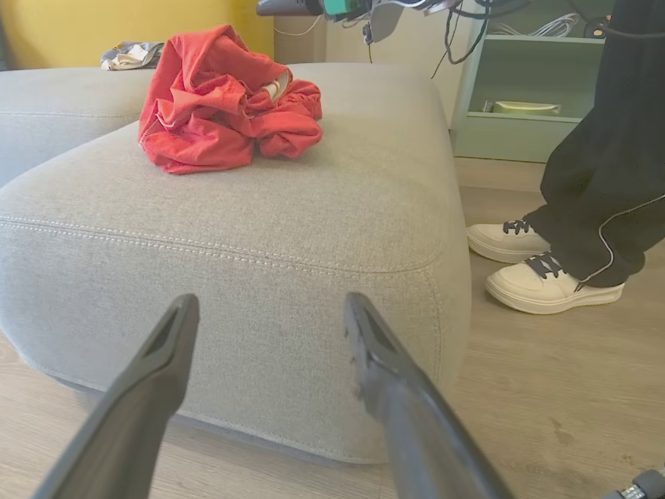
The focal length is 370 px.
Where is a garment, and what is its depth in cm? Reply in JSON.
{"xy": [226, 105], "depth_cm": 35.6}
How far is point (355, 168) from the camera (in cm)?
38.9
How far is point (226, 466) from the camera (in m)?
0.503
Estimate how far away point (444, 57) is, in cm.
142.0
